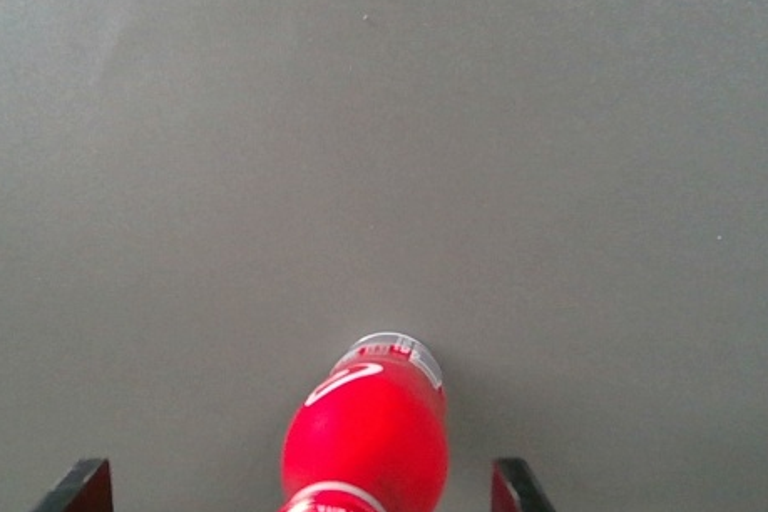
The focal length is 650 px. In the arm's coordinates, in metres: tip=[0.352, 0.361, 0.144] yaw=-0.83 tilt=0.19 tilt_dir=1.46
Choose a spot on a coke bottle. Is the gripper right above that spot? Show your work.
Coke bottle: at (353, 506)
Spot straight below the gripper: (295, 469)
Offset right in the picture ~ 0.018 m
Offset up in the picture ~ 0.001 m
Picture right, in the arm's axes = (cos(yaw), sin(yaw)) = (cos(-0.83), sin(-0.83)) = (0.675, -0.738)
Picture up, in the arm's axes = (-sin(yaw), cos(yaw)) = (0.738, 0.675)
Move = offset right * picture right + offset up * picture up = 0.018 * (0.675, -0.738) + 0.001 * (0.738, 0.675) = (0.013, -0.013) m
Target = tip + move = (0.352, 0.361) + (0.013, -0.013) = (0.365, 0.348) m
Length of the move = sqrt(0.013**2 + (-0.013)**2) = 0.018 m
Lined up (within 0.02 m)? 0.018 < 0.02, so yes
